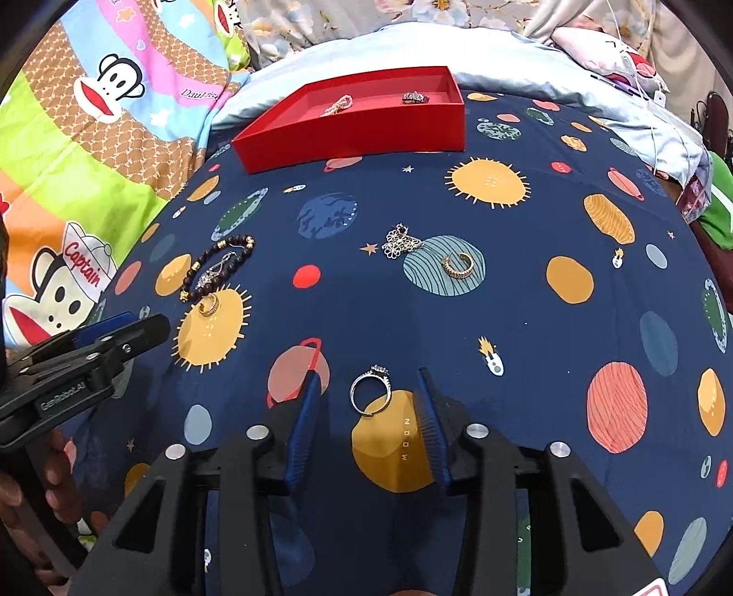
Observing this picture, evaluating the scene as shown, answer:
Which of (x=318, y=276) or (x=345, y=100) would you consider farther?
(x=345, y=100)

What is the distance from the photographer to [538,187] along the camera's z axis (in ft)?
0.614

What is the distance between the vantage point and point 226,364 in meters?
0.157

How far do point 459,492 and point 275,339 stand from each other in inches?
5.11

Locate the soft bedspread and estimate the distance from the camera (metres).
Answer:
(504, 321), 0.137 metres

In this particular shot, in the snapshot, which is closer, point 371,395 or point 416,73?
point 371,395

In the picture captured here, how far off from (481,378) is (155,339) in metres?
0.183

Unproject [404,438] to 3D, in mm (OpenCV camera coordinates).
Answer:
(17, 58, 118)

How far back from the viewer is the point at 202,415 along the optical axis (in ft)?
0.462

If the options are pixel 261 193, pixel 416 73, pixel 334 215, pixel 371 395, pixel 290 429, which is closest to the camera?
pixel 290 429

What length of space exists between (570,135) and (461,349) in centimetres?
32.7

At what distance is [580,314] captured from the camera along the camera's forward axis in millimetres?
128

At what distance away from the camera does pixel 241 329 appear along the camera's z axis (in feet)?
0.555

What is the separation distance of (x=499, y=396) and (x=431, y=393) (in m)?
0.045

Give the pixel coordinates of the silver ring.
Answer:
(370,395)

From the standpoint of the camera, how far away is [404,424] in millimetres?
121

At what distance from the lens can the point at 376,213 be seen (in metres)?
0.201

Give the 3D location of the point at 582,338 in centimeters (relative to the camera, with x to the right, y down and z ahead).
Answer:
(11.5, 1.6, 12.1)

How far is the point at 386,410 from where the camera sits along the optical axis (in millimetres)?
127
